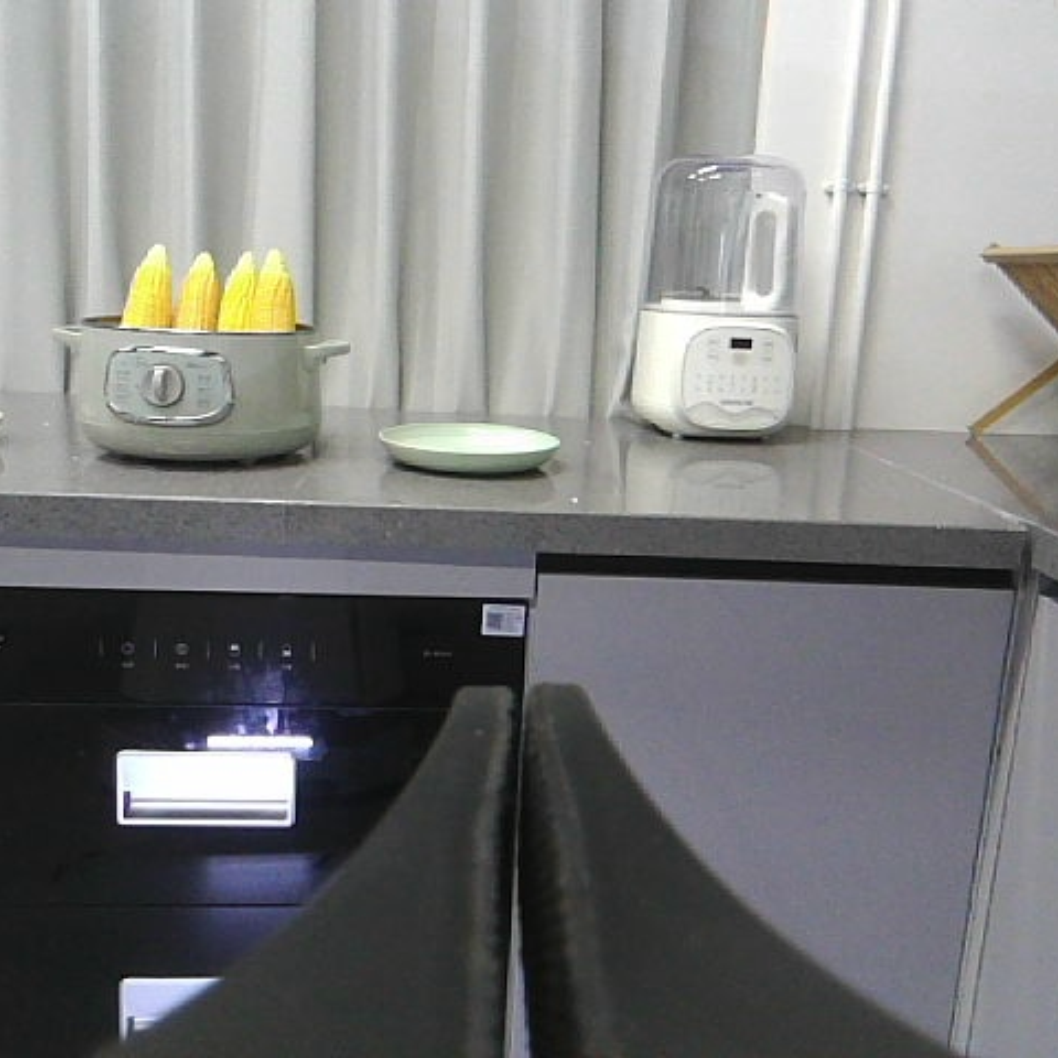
Taking its longest dimension, the white appliance at pixel [717, 325] measures about 36.9 centimeters.
Measured point to point, the corn cob at pixel [150, 296] and the white appliance at pixel [717, 325] are 64.2 centimeters apart.
In this image, the depth of the corn cob at pixel [150, 296] is roughly 113.9 centimeters.
The white appliance at pixel [717, 325] sits 130.4 centimeters from the camera.
